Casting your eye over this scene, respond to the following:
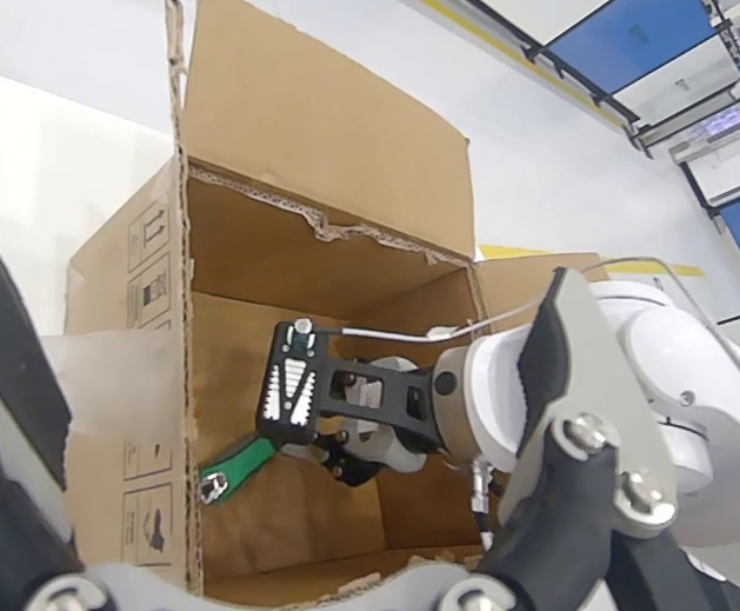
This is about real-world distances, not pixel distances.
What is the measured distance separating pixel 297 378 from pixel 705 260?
19.499ft

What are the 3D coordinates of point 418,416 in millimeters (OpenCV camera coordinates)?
(28, 66, 357)

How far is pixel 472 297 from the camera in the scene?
1.619 ft

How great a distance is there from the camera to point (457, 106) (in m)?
2.750

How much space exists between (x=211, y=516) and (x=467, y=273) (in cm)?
28.4

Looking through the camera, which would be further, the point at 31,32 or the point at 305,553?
the point at 31,32

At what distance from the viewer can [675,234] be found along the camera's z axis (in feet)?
16.555

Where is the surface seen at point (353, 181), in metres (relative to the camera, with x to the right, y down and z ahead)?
(-0.011, -0.091, 0.413)

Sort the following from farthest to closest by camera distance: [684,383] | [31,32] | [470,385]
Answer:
[31,32] → [470,385] → [684,383]

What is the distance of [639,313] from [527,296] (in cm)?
20.9

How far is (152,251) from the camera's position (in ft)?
0.936

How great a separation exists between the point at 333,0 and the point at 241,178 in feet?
7.320

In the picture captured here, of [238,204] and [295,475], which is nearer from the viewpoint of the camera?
[238,204]

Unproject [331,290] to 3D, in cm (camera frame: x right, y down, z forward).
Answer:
(-3.4, -1.4, 51.5)

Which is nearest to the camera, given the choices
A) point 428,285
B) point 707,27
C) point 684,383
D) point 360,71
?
point 684,383

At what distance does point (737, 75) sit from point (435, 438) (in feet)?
19.187

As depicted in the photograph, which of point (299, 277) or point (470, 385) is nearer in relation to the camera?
point (470, 385)

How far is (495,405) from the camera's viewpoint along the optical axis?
33.9 centimetres

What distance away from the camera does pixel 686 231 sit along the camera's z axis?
5.371m

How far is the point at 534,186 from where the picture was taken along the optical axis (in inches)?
121.74

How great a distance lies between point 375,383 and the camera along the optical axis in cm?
35.5

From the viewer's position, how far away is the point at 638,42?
4185mm

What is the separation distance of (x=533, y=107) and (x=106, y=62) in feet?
9.709
